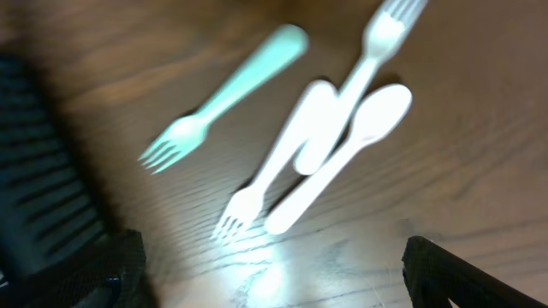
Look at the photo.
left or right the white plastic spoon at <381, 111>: Right
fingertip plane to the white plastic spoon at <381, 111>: 14.7 cm
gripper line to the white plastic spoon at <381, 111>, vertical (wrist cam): Up 0.8 cm
